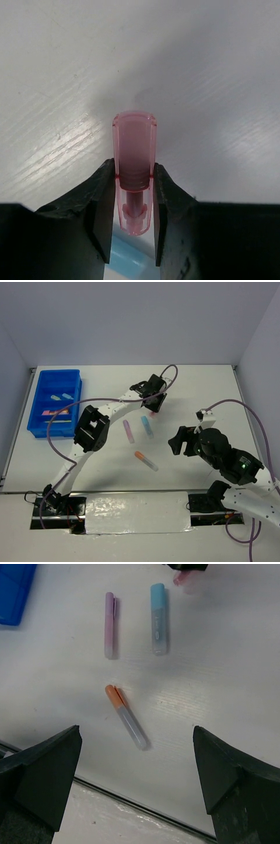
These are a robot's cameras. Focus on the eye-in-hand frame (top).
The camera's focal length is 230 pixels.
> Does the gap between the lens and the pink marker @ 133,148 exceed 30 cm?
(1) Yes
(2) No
(2)
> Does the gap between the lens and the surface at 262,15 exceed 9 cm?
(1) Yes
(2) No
(1)
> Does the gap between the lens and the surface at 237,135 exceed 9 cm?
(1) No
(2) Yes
(2)
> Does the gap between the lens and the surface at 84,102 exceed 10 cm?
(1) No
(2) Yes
(2)
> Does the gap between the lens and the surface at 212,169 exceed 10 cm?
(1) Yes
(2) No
(1)
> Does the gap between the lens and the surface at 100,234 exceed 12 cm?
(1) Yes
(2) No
(2)
